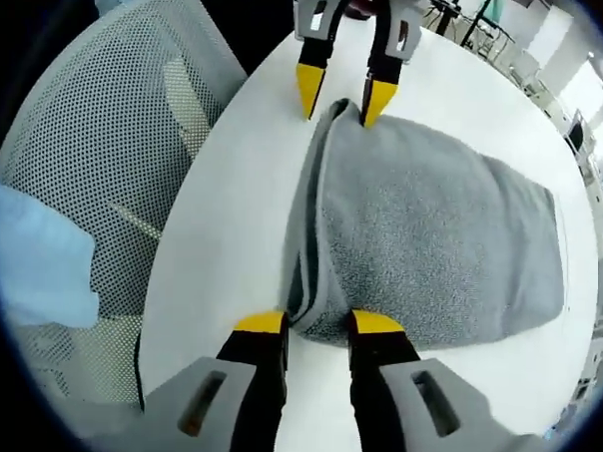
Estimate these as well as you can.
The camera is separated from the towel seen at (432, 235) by 5 in.
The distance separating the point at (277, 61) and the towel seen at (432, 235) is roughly 10 in.
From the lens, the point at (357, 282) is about 5 in away.
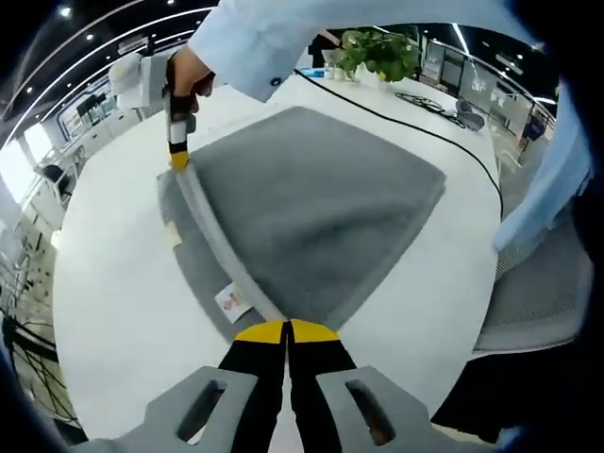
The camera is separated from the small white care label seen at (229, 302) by 6 in.
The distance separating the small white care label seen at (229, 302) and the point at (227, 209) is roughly 4 in.
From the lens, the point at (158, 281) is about 7 in away.
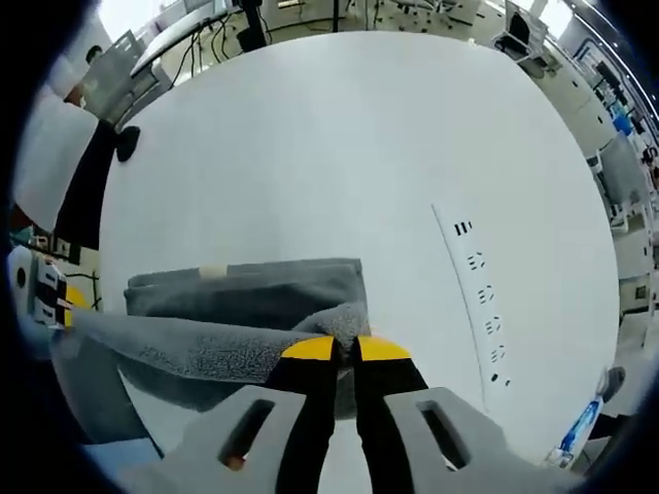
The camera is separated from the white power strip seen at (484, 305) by 8 in.
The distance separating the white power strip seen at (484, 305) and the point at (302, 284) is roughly 8 in.
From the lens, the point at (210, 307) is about 8 in away.
